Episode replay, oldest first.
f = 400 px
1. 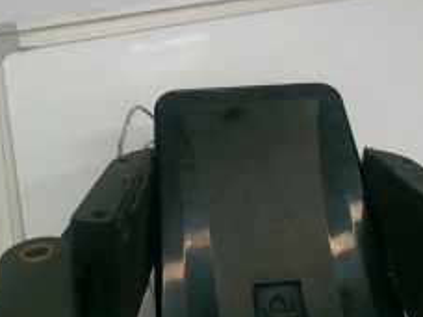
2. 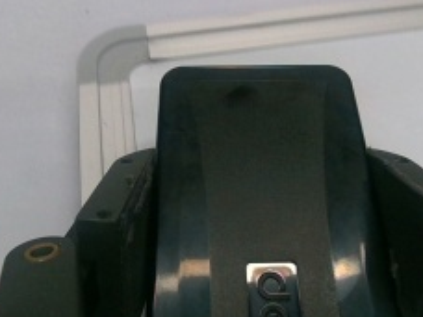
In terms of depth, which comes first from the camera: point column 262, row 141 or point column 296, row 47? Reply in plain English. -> Point column 262, row 141 is nearer the lens.
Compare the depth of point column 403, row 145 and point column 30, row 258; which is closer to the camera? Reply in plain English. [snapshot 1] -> Going with point column 30, row 258.
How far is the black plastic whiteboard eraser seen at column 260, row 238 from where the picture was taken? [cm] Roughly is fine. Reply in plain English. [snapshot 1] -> It's about 8 centimetres away.
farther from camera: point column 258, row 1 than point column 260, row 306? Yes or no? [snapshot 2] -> Yes
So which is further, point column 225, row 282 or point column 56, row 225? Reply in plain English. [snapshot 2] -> Looks like point column 56, row 225.
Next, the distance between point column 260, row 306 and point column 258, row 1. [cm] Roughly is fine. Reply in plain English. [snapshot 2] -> roughly 14 centimetres
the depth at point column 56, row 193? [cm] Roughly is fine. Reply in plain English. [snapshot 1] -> Somewhere near 14 centimetres.
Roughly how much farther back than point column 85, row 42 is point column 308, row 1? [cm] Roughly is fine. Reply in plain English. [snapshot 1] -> 3 centimetres more distance.
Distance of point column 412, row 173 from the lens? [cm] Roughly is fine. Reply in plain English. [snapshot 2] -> Close to 8 centimetres.
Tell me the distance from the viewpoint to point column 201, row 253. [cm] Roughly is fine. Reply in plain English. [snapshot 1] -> Depth: 8 centimetres.
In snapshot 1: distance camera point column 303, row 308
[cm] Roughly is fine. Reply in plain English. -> It's roughly 8 centimetres from the lens.
